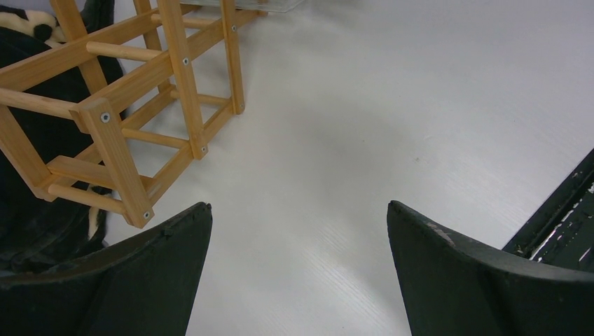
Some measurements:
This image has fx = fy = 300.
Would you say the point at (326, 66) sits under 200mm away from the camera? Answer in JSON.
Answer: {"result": false}
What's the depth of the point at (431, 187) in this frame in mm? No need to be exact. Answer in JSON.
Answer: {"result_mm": 382}
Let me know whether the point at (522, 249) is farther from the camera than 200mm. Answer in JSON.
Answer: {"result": true}
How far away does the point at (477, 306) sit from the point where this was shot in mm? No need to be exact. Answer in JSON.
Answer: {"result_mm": 74}
